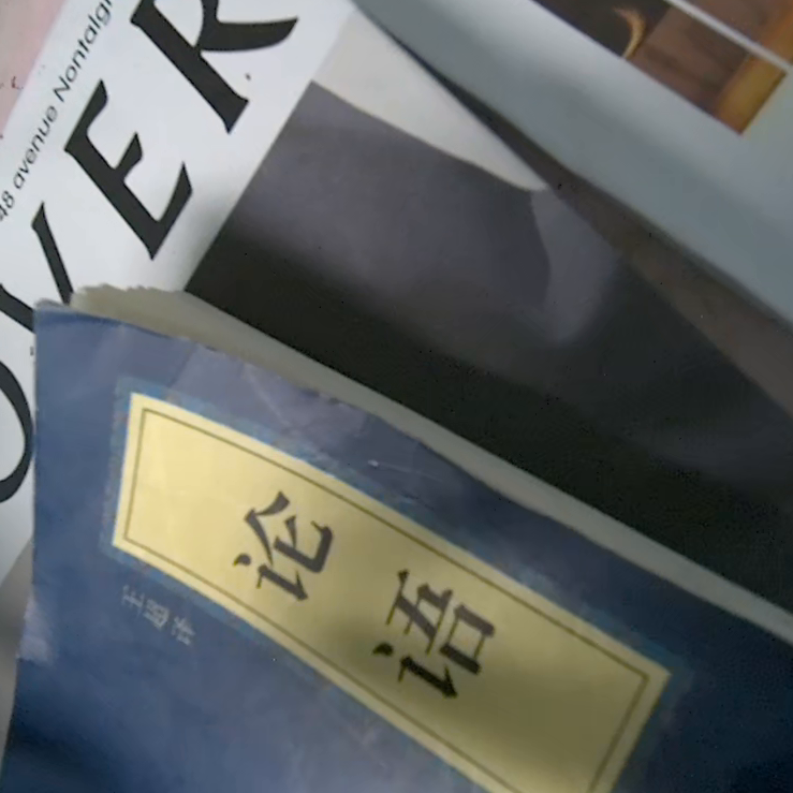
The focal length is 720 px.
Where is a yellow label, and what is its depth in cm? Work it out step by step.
Position in the image: (505, 684)
Edges: (124, 458), (624, 762)
Size in pixels = √((624 - 124)² + (762 - 458)²) = 585 px
Physical size ≈ 8.8 cm
Depth = focal length · physical size / size in pixels = 720 · 8.8 / 585 = 10.8 cm
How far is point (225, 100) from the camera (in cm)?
13.9
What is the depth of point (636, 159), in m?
0.124
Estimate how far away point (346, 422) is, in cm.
10.6
